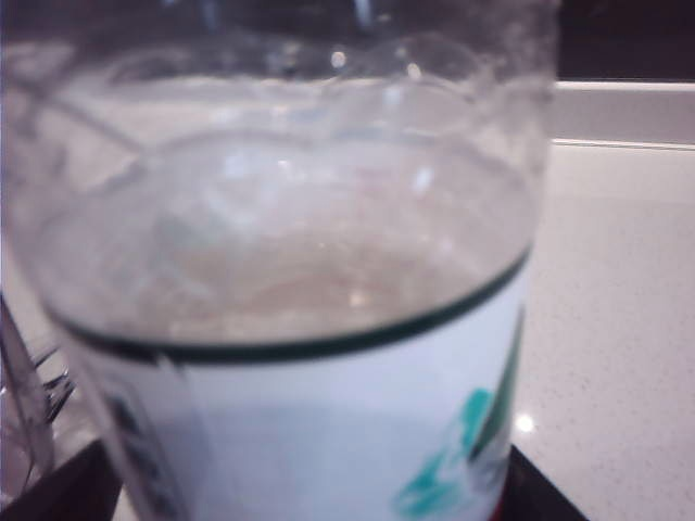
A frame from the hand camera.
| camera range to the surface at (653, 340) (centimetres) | 23.7 |
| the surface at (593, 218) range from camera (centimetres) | 35.4 |
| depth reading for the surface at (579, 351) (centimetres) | 23.4 |
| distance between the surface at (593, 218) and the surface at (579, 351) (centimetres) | 15.4 |
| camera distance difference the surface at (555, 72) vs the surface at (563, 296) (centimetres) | 20.5 |
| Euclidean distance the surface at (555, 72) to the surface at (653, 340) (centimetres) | 32.9 |
